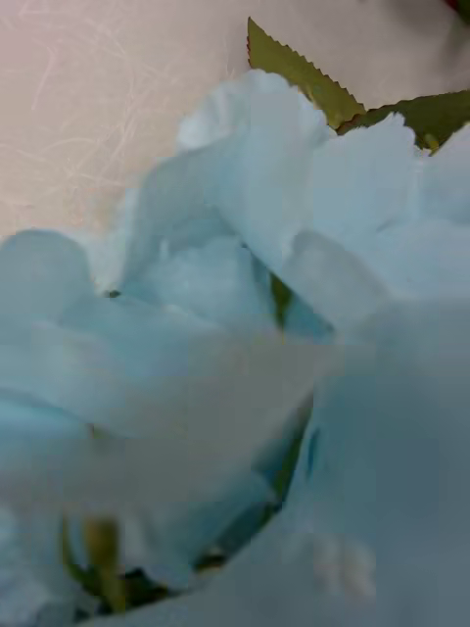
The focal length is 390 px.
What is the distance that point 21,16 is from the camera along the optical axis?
0.353ft

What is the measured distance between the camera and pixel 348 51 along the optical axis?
12.2 centimetres

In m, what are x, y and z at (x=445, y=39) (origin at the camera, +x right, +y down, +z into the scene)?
(0.071, -0.092, 0.127)

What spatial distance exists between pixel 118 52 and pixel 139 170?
0.117ft

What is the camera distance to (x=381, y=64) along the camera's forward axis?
4.87 inches

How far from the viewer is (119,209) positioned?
109mm

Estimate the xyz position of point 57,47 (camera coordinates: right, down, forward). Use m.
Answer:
(-0.050, -0.076, 0.109)

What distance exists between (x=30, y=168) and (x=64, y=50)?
36 millimetres

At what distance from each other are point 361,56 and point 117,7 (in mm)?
77

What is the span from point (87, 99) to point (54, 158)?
0.78 inches

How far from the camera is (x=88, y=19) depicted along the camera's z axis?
11.0cm

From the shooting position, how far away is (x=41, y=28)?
10.8 centimetres

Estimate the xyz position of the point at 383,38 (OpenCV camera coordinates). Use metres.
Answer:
(0.049, -0.090, 0.124)

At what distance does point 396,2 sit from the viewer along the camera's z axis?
0.125m

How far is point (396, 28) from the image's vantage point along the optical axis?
12.5cm

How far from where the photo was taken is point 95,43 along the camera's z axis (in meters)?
0.110

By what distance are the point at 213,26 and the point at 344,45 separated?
4.2 centimetres
